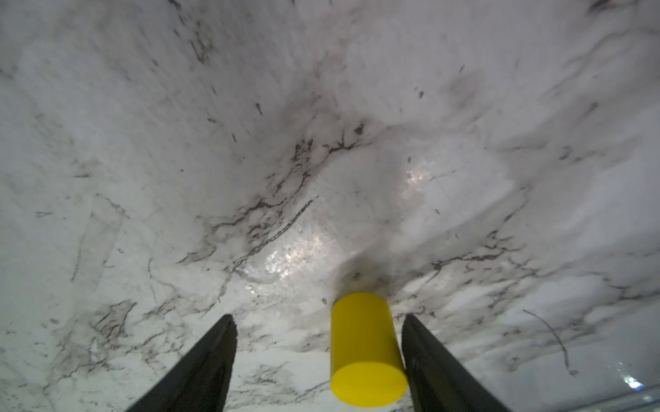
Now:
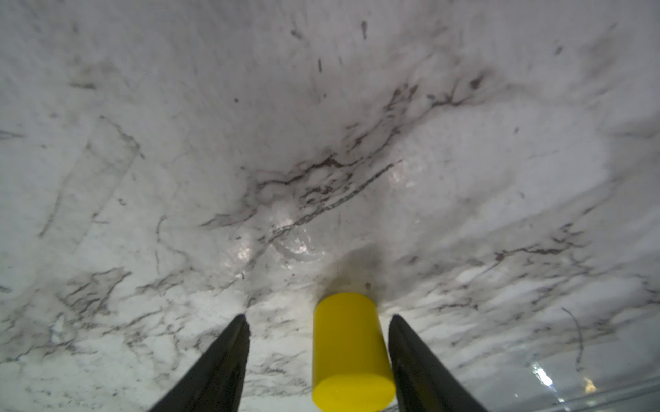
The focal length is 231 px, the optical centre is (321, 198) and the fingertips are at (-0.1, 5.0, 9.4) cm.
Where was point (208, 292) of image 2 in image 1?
[196, 314]
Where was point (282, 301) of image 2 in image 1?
[255, 319]
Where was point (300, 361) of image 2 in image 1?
[286, 371]
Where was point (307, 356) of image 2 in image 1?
[291, 366]
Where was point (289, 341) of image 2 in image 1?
[272, 354]
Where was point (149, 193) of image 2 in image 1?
[137, 242]
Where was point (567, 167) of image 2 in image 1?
[470, 183]
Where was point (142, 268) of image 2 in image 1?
[144, 299]
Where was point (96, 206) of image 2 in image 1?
[104, 255]
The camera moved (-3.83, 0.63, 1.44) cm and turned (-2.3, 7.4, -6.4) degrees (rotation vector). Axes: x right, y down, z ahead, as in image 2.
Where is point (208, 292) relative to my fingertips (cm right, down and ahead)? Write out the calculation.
In image 1: (196, 314)
Lens distortion: small
Without the rotation = (196, 314) rotated by (2.3, -7.4, 6.4) degrees = (144, 295)
Parallax in x = 144 - 208 = -64 px
Pixels from centre = 144 - 321 = -177 px
Depth = (focal length × move right - pixels from centre × move ahead) / parallax = (231 × (-3.83) - (-177) × 1.44) / (-64) = (-884.73 - (-254.88)) / (-64) = -629.85 / (-64) = 9.8 cm
Right of the camera ≈ -4.8 cm
Down from the camera ≈ 3.8 cm
Offset = (right, down, depth) - fingertips = (-4.8, 3.8, 9.8) - (-0.1, 5.0, 9.4) = (-4.7, -1.2, 0.4) cm
Between the fingers? maybe
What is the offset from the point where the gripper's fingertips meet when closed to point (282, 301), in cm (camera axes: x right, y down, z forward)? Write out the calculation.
In image 1: (255, 319)
Lens distortion: small
Without the rotation = (255, 319) rotated by (2.3, -7.4, 6.4) degrees = (210, 303)
Parallax in x = 210 - 282 = -72 px
Pixels from centre = 210 - 321 = -111 px
Depth = (focal length × move right - pixels from centre × move ahead) / parallax = (231 × (-3.83) - (-111) × 1.44) / (-72) = (-884.73 - (-159.84)) / (-72) = -724.89 / (-72) = 10.1 cm
Right of the camera ≈ -1.7 cm
Down from the camera ≈ 4.3 cm
Offset = (right, down, depth) - fingertips = (-1.7, 4.3, 10.1) - (-0.1, 5.0, 9.4) = (-1.6, -0.7, 0.7) cm
Between the fingers? maybe
